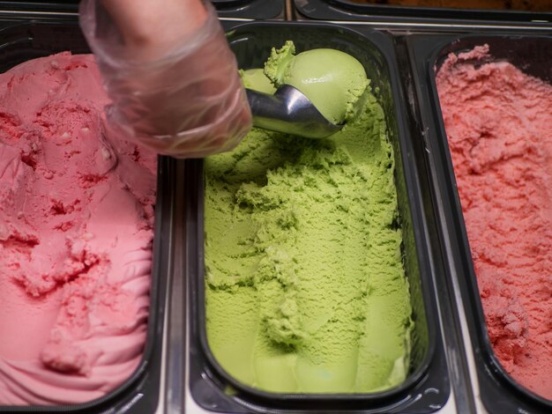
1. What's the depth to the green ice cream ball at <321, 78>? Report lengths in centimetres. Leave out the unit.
59.4
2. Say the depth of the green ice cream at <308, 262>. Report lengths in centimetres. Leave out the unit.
58.0
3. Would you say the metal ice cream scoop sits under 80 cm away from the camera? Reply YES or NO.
YES
